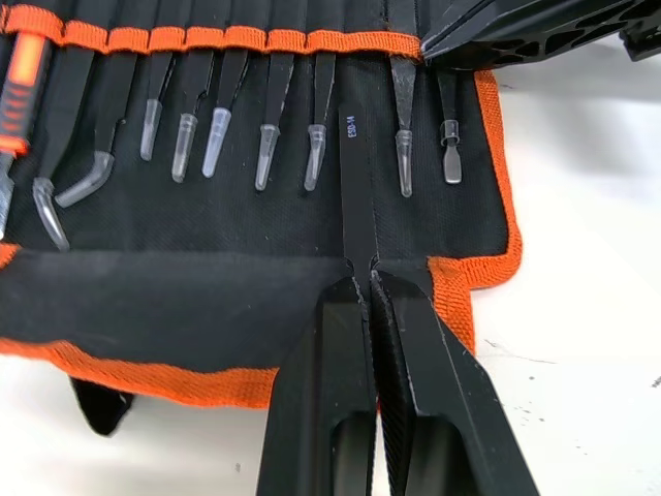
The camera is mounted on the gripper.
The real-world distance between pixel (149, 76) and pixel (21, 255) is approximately 75 mm.
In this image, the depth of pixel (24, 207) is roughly 131 mm.
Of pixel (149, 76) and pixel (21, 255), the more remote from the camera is pixel (149, 76).
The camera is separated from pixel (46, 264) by 123 mm.
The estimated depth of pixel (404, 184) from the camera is 139 mm.
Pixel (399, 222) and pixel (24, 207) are 122 mm apart.
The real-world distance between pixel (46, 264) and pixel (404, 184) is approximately 115 mm.
